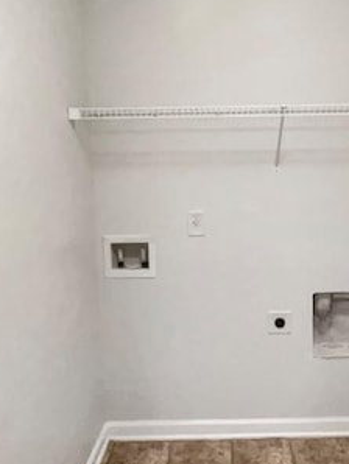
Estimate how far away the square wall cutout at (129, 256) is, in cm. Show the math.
Endpoints: (104, 256), (155, 256)
True size ≈ 25.6 cm
Size in the image = 155 − 104 = 51 px
Focal length ≈ 520 px
Distance = focal length × true size / size in the image = 520 × 25.6 / 51 = 261.0 cm
